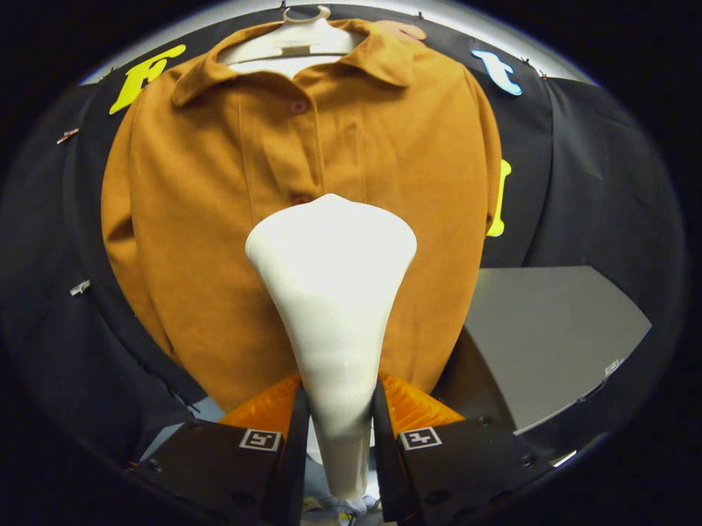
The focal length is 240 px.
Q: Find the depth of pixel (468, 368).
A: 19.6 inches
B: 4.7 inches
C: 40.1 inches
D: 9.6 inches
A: D
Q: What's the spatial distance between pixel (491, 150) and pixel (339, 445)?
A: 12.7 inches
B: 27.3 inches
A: A
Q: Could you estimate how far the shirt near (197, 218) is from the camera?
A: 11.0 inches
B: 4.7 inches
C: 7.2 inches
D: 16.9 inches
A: C
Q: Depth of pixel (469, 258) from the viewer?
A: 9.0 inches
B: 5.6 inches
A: A
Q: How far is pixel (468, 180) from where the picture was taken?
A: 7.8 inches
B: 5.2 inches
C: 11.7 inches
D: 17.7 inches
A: A
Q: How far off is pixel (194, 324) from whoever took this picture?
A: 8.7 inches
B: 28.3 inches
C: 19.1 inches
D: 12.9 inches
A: A
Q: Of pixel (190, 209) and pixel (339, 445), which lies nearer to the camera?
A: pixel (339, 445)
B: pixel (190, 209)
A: A
